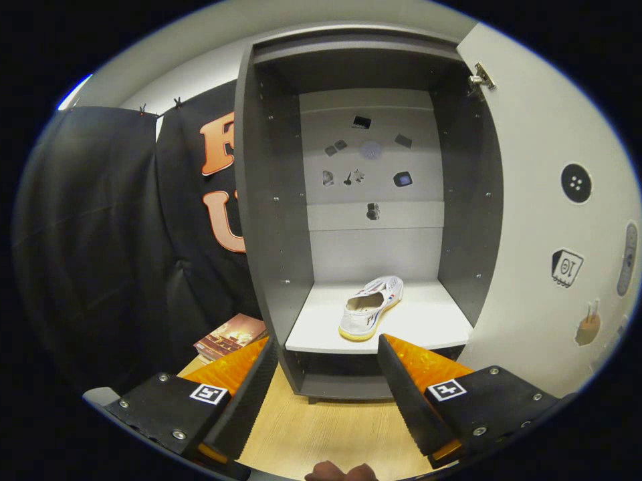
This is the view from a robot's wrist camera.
Measure how far point (x=279, y=316) and the pale shelf located at (x=429, y=324) are from each other. Answer in inches. No need to be exact. Write numbers in words.
ten inches

What's the distance from my viewpoint to the pale shelf located at (x=429, y=324)? Answer in inches. No need to be exact. Write numbers in words.
thirteen inches

How far from the camera would you say point (x=212, y=314) is? Answer in inches. No need to be exact. Write numbers in words.
thirty-three inches

The book located at (x=229, y=336) and the shoe cabinet located at (x=269, y=220): distance? Answer in inches. No need to be exact. Write numbers in words.
nineteen inches

Camera distance of point (x=279, y=316)? Answer in inches. No need to be exact. Write numbers in words.
thirteen inches

Who's farther from the camera here, the book located at (x=229, y=336) or the shoe cabinet located at (x=269, y=220)?
the book

